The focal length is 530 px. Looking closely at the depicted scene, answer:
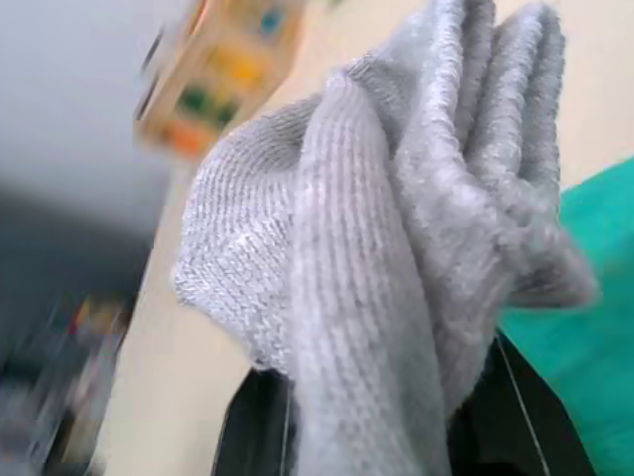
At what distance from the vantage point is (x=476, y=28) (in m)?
0.084

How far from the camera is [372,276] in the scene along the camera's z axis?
0.187ft

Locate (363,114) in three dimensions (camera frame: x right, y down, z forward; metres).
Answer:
(0.007, -0.018, 0.076)

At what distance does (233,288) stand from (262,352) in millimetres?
12

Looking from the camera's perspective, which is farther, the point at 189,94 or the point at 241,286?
the point at 189,94

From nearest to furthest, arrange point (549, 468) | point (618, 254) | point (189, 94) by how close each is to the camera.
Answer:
point (549, 468) → point (618, 254) → point (189, 94)

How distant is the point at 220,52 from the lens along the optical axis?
2.213ft

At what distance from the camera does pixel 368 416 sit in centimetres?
6.2

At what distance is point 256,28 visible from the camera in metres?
0.670

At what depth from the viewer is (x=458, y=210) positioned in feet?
0.195

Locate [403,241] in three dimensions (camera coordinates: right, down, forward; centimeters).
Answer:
(1.0, 0.0, 6.0)

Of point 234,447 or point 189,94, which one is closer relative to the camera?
point 234,447

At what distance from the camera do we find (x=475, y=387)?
6.2 centimetres

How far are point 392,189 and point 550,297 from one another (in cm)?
2.5

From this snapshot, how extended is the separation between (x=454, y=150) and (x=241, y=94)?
27.20 inches

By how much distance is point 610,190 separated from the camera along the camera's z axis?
0.173m

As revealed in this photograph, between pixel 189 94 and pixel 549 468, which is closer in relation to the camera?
pixel 549 468

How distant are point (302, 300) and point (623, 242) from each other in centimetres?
13.5

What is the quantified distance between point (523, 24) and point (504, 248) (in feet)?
0.152

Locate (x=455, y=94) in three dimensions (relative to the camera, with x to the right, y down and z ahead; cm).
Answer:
(2.0, -2.0, 7.3)

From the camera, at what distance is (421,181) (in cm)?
6.4

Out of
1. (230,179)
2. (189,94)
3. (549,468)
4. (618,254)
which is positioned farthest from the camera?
(189,94)

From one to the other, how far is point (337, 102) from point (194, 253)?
0.033 meters
